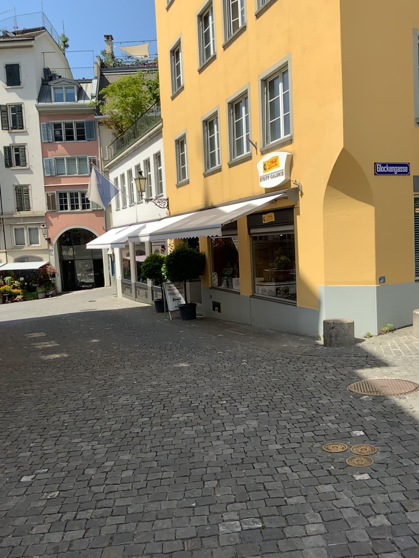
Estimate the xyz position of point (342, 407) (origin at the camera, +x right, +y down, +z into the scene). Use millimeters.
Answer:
(1250, 1232, 4395)

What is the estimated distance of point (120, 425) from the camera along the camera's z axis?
14.6 feet

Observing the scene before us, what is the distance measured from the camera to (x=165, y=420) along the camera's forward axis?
4.45 meters

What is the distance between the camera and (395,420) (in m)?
4.00

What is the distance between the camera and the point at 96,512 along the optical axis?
2.86 m

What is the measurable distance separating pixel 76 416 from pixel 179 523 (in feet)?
8.13

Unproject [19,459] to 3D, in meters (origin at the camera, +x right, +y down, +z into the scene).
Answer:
(-1.55, 1.48, 3.78)

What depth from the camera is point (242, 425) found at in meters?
4.14

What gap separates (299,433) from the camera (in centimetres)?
382

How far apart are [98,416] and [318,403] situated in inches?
87.7

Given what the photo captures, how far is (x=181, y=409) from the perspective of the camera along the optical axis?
15.5ft

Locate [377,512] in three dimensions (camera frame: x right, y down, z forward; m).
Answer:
(0.92, 1.29, 2.55)

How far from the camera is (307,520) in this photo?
2.54 meters

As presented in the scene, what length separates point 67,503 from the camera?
300cm
